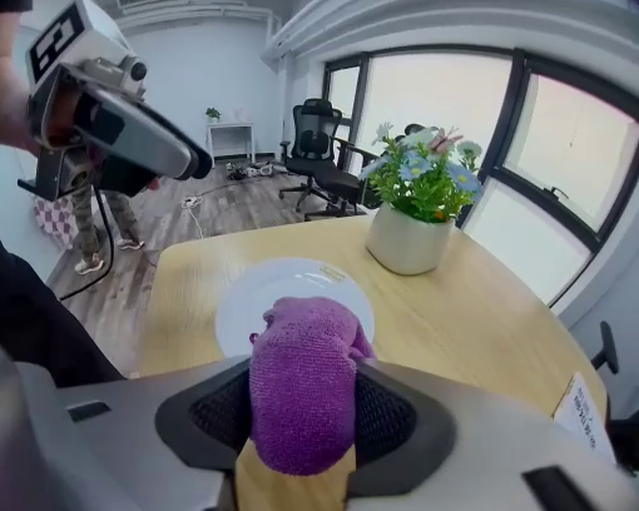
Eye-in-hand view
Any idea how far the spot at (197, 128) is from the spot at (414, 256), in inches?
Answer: 158.6in.
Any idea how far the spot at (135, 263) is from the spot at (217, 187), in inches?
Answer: 59.8in.
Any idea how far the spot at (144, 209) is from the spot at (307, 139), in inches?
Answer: 80.3in.
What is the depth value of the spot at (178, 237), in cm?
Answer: 139.4cm.
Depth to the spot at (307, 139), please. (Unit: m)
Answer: 1.952m.
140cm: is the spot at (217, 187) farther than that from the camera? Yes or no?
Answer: Yes.
